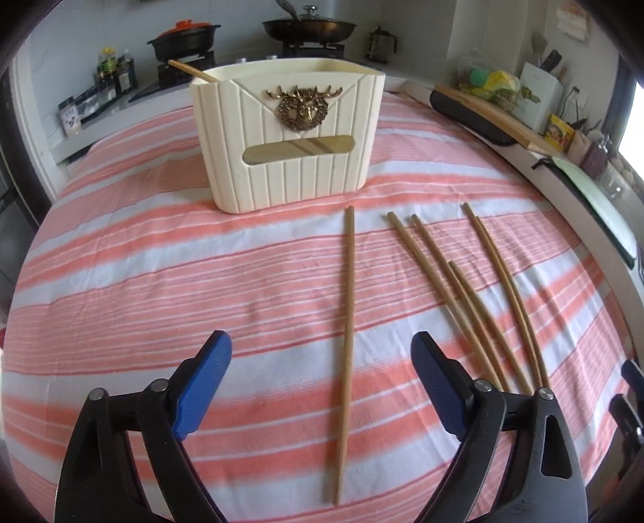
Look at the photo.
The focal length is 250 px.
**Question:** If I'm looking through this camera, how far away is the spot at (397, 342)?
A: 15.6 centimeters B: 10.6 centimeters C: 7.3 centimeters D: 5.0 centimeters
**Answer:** A

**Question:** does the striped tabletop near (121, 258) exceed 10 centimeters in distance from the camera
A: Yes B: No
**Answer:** A

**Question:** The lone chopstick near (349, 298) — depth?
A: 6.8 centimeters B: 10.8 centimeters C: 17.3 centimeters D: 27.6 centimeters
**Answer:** C

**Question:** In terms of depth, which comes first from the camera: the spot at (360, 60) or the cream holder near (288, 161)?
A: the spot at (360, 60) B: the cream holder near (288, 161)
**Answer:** B

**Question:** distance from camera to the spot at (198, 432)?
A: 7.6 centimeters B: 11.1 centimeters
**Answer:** B

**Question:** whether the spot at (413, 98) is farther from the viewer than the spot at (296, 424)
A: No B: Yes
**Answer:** B

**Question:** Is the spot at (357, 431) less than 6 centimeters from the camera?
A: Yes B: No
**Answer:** B

